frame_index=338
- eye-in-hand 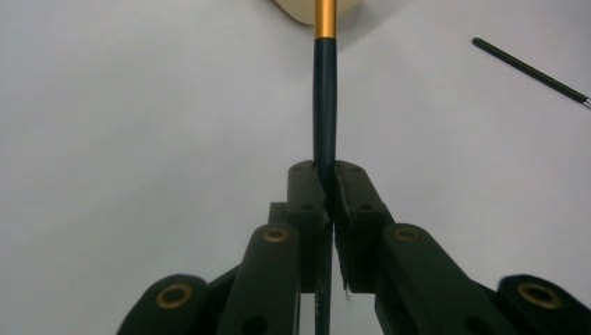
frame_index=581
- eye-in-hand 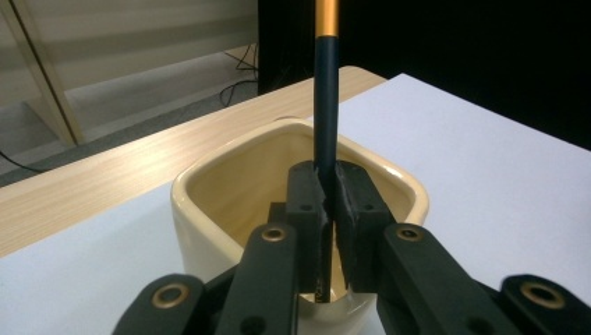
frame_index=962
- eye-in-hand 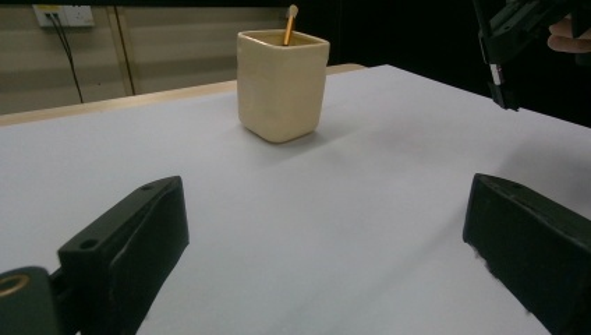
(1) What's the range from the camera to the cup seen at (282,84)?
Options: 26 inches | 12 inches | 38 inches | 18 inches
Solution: 12 inches
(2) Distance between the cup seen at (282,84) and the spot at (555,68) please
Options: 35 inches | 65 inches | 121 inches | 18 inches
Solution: 35 inches
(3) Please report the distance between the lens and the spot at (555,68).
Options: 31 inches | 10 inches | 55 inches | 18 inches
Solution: 31 inches
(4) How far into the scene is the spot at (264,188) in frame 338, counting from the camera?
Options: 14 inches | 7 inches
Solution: 7 inches
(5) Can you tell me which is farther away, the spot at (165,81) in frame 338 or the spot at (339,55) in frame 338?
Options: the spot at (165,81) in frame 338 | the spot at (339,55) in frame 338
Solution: the spot at (339,55) in frame 338
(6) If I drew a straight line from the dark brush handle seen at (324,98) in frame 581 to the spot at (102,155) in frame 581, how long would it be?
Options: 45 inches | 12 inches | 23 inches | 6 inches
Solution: 12 inches
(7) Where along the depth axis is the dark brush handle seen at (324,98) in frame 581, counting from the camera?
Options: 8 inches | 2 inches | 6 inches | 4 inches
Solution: 4 inches
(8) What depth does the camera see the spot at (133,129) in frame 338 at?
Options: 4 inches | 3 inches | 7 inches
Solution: 7 inches
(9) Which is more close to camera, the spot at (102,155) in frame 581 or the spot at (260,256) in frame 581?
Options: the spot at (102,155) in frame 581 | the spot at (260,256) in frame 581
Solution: the spot at (260,256) in frame 581
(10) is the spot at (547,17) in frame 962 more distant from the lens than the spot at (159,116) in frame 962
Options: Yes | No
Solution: No
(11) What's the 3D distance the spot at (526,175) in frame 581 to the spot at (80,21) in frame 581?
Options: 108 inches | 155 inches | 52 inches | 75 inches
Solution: 52 inches
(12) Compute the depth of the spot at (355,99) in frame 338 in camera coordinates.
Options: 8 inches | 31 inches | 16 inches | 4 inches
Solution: 8 inches
